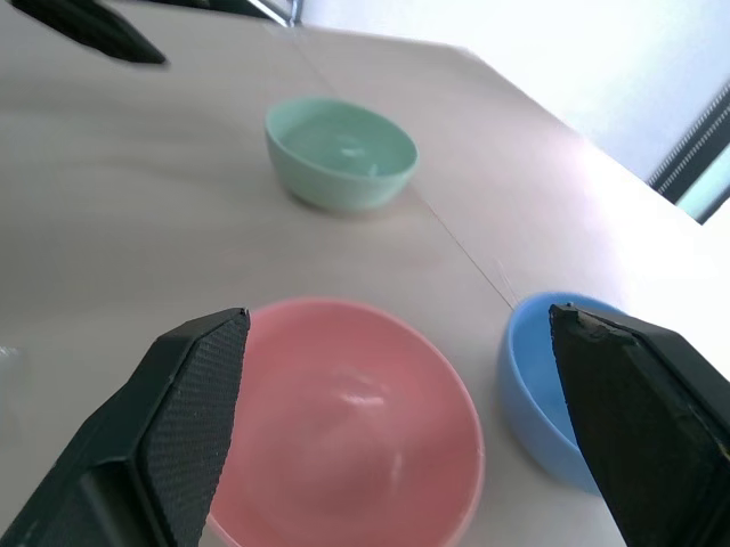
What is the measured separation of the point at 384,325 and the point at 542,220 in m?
0.291

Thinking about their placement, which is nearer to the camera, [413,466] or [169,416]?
[169,416]

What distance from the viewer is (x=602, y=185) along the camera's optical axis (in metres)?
0.584

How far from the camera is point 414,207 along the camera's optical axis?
1.347ft

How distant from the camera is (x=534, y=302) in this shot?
0.268 meters

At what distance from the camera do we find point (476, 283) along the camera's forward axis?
35.8 centimetres

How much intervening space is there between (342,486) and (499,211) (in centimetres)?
32.1

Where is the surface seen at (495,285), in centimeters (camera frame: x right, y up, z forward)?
(10.9, -0.9, 36.1)

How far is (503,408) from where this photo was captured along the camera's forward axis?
0.825 feet

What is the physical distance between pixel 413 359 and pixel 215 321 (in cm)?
16.8

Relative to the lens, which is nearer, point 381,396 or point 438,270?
point 381,396

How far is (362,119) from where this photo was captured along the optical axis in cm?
40.1

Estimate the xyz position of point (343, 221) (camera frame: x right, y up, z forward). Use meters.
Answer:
(-0.013, 0.043, 0.366)

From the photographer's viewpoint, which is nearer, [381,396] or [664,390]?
[664,390]

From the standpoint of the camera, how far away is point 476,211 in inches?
17.16

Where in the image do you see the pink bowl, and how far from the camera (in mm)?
[343, 433], 234 mm

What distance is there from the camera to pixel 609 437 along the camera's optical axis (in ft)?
0.252

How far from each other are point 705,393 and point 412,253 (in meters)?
0.303

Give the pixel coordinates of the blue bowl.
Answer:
[552, 381]
